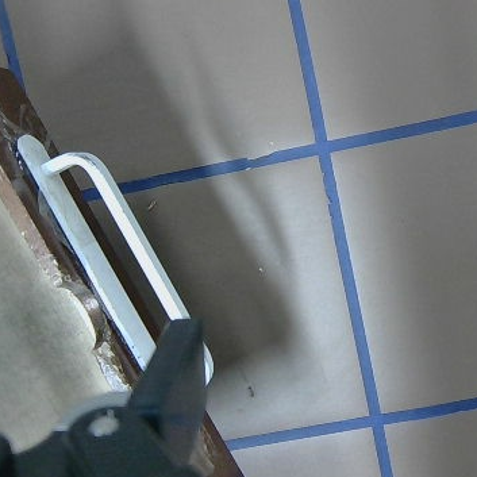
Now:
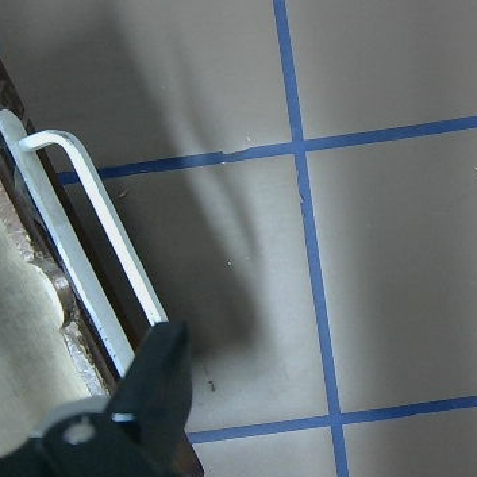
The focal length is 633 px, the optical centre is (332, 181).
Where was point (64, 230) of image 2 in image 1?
[91, 250]
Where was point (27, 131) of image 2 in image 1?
[50, 154]
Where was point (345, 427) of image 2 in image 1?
[386, 428]
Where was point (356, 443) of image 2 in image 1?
[398, 443]
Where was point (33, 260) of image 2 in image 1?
[61, 283]
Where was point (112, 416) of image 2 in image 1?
on the gripper
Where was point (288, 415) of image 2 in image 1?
[329, 417]
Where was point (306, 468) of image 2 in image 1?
[350, 469]
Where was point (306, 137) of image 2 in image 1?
[329, 137]
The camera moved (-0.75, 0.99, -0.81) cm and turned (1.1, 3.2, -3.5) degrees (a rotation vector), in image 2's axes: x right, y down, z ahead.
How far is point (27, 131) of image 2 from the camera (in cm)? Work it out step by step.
Match in image 1: (50, 154)
Lens distortion: small
With the camera's turn undone = (50, 154) rotated by (-1.1, -3.2, 3.5) degrees = (9, 147)
Shift in x = 9 - 27 = -18 px
Pixels from centre = 9 - 332 = -323 px
Depth = (focal length * move right - pixels from centre * move ahead) / shift = (633 * (-0.75) - (-323) * (-0.81)) / (-18) = (-474.75 - 261.63) / (-18) = -736.38 / (-18) = 40.9 cm
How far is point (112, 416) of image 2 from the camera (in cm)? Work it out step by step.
Match in image 1: it moves with the camera, so can't triangulate
Estimated depth: about 10.7 cm
